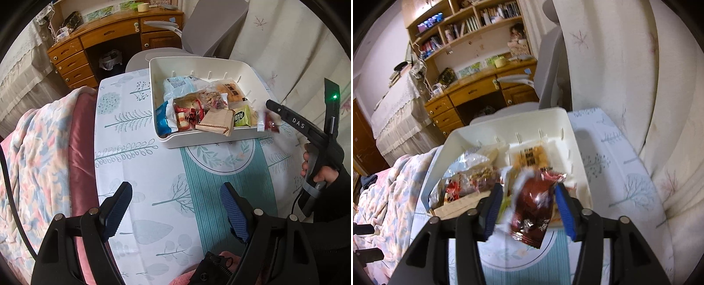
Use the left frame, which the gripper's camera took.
Query: Which is farther from the spot the photo was taken from, the spot at (184, 41) or the spot at (114, 149)? Use a full sentence.
Result: Seen from the camera, of the spot at (184, 41) and the spot at (114, 149) the further one is the spot at (184, 41).
Query: Estimate the real-world distance between the white plastic bin at (158, 65) and the desk at (132, 166). Use a full sentence.
Result: As the crow flies, the white plastic bin at (158, 65) to the desk at (132, 166) is 0.282 m.
Query: From the camera, how far is the desk at (132, 166)? Use a full sentence.
Result: The photo places the desk at (132, 166) at a depth of 0.291 m.
Query: What's the z-distance of the spot at (176, 37) from the camera? Use a full sentence.
Result: The photo places the spot at (176, 37) at a depth of 0.855 m.
Query: what depth is the white plastic bin at (158, 65) at
Use a full sentence.
Result: From the viewpoint of this photo, the white plastic bin at (158, 65) is 0.329 m away.
Query: From where the camera stands, is the spot at (251, 210) or the spot at (149, 242) closer? Use a full sentence.
Result: In the depth comparison of the spot at (251, 210) and the spot at (149, 242), the closer one is the spot at (251, 210).
Query: Report the point-to-point distance between the spot at (176, 37) and the spot at (251, 210). Use a full sentence.
Result: The distance separating the spot at (176, 37) and the spot at (251, 210) is roughly 1.258 m.
